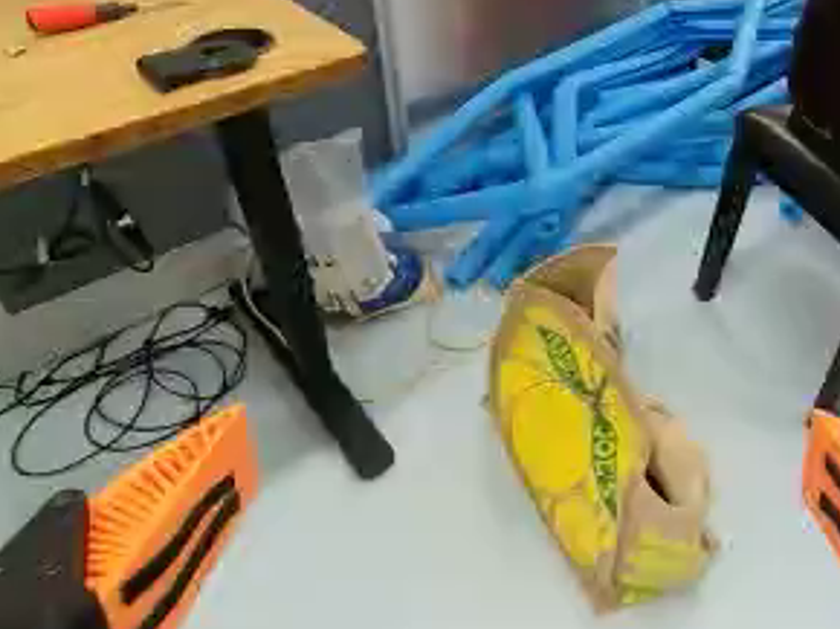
(1) How much length does the bag have? Roughly is fine. Don't use digits.
Solution: Fifty centimetres.
